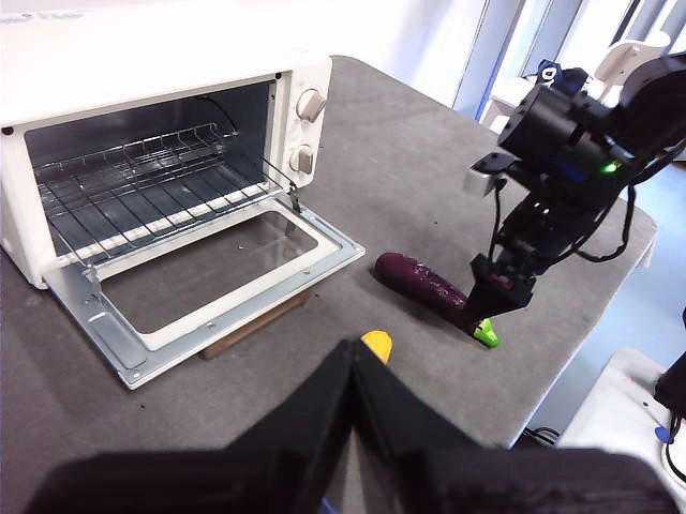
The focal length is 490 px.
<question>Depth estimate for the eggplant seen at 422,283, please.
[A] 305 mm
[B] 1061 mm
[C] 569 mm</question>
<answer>[C]</answer>
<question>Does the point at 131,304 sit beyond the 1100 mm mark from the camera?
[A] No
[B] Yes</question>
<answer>[A]</answer>
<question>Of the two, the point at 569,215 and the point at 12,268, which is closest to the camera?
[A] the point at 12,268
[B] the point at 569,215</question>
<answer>[B]</answer>
